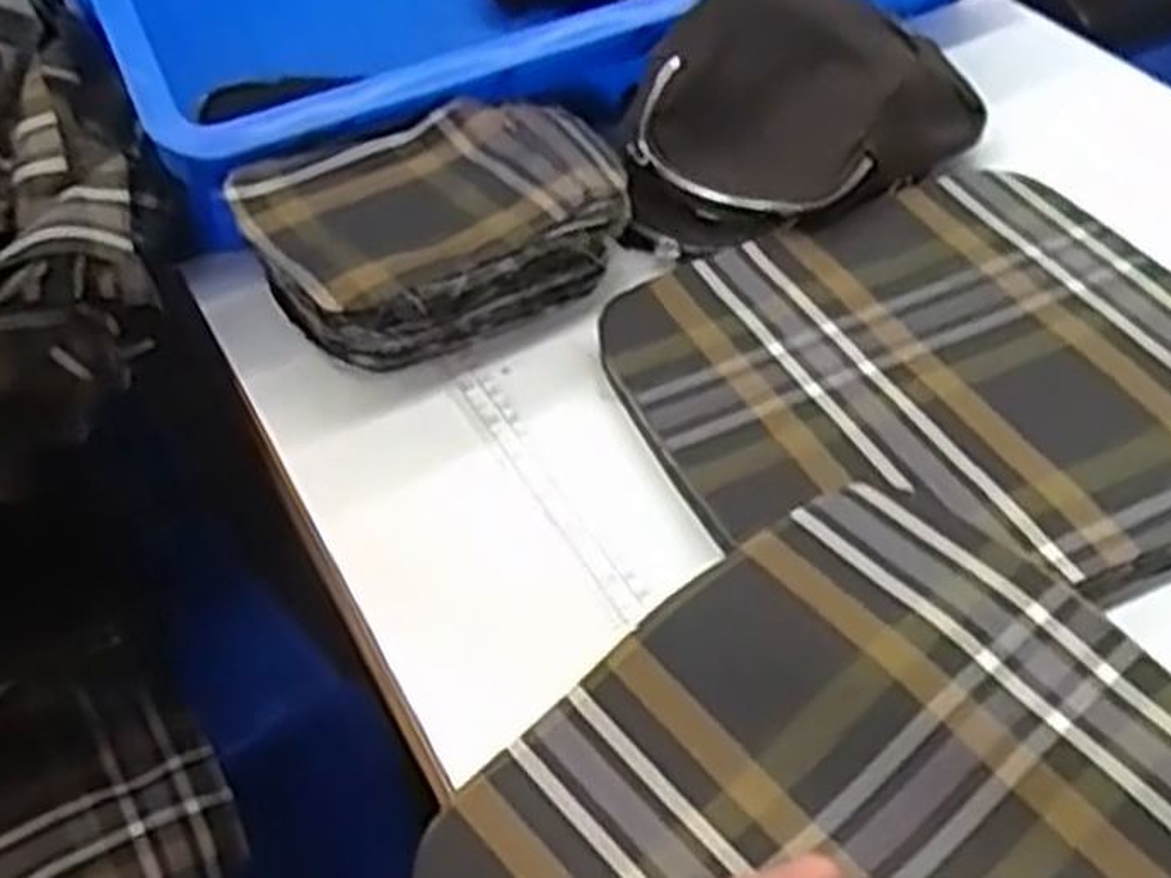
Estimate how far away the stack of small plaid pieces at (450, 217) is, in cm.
64.9
